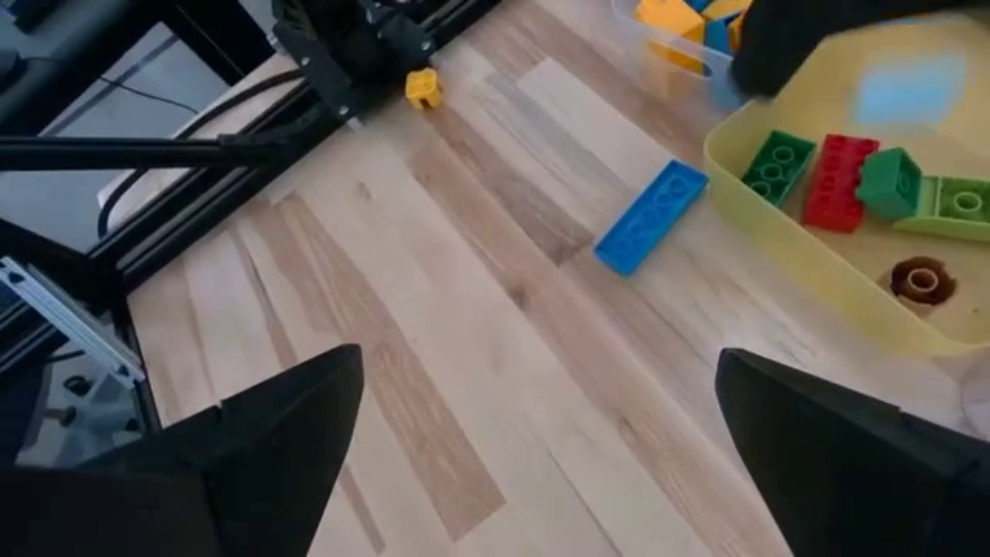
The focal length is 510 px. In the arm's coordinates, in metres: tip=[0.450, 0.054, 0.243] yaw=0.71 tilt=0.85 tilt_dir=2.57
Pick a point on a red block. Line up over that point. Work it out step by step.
Red block: pixel (836, 178)
Going straight down, the gripper lands at: (637, 469)
Gap right in the picture ~ 0.152 m
Gap up in the picture ~ 0.177 m
Picture right, in the arm's axes = (cos(yaw), sin(yaw)) = (cos(0.71), sin(0.71)) = (0.758, 0.652)
Picture up, in the arm's axes = (-sin(yaw), cos(yaw)) = (-0.652, 0.758)
Move = gap right * picture right + gap up * picture up = 0.152 * (0.758, 0.652) + 0.177 * (-0.652, 0.758) = (0.000, 0.233) m
Target = tip + move = (0.450, 0.054) + (0.000, 0.233) = (0.450, 0.287) m
Distance to move = sqrt(0.000**2 + 0.233**2) = 0.233 m
Lined up before moving (within 0.02 m)? 0.233 >= 0.02, so no
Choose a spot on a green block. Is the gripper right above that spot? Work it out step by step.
Green block: pixel (772, 161)
Going straight down, the gripper lands at: (637, 469)
Gap right in the picture ~ 0.119 m
Gap up in the picture ~ 0.200 m
Picture right, in the arm's axes = (cos(yaw), sin(yaw)) = (cos(0.71), sin(0.71)) = (0.758, 0.652)
Picture up, in the arm's axes = (-sin(yaw), cos(yaw)) = (-0.652, 0.758)
Move = gap right * picture right + gap up * picture up = 0.119 * (0.758, 0.652) + 0.200 * (-0.652, 0.758) = (-0.040, 0.229) m
Target = tip + move = (0.450, 0.054) + (-0.040, 0.229) = (0.410, 0.283) m
Distance to move = sqrt((-0.040)**2 + 0.229**2) = 0.232 m
Lined up (within 0.02 m)? 0.232 >= 0.02, so no
